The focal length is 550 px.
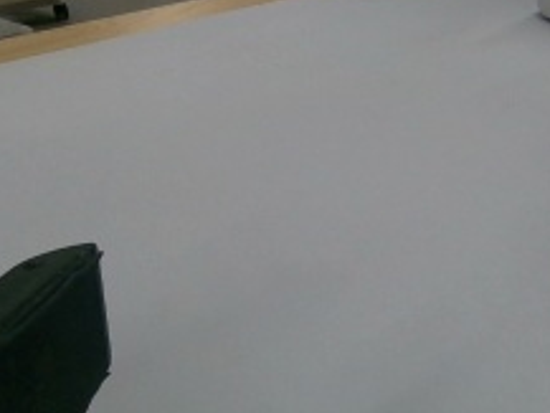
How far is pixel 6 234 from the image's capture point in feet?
0.770

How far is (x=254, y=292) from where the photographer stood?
0.205m

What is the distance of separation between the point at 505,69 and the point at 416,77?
0.202 feet

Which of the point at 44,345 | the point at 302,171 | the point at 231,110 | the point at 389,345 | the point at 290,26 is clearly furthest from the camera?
the point at 290,26

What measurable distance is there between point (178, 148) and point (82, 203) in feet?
0.190

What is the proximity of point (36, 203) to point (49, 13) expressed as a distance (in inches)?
80.21

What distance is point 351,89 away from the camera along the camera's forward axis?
1.088 ft

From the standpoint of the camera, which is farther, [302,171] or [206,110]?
[206,110]

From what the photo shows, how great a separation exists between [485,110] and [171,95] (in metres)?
0.183

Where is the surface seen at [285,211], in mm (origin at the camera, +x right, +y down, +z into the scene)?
(5, 2, 243)

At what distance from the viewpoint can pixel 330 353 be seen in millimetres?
183

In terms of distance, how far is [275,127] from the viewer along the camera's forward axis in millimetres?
299

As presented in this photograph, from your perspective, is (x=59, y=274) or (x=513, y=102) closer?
(x=59, y=274)

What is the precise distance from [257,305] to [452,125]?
0.538 ft

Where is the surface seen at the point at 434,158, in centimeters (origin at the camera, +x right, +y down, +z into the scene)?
(8.1, -2.4, 27.4)

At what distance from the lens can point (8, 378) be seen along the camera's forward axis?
0.067 m

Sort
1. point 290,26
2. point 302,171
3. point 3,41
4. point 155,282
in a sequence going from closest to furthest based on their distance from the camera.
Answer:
point 155,282, point 302,171, point 290,26, point 3,41

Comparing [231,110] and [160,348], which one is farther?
[231,110]

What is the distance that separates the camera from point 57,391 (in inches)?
3.07

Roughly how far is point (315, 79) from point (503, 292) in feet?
0.624

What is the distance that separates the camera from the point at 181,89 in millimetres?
335

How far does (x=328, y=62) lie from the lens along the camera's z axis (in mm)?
364

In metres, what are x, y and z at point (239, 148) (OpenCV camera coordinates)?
(-0.017, -0.029, 0.283)
